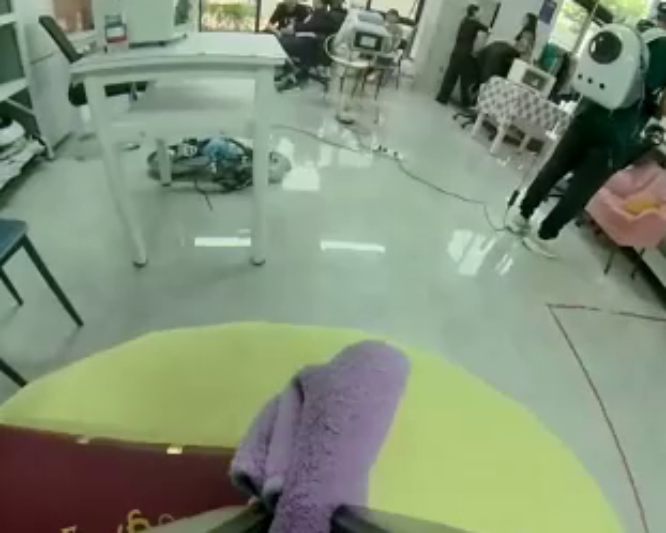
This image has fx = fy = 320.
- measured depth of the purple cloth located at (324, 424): 0.09 metres
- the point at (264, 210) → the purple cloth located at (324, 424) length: 1.21 metres
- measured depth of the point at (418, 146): 3.01 metres
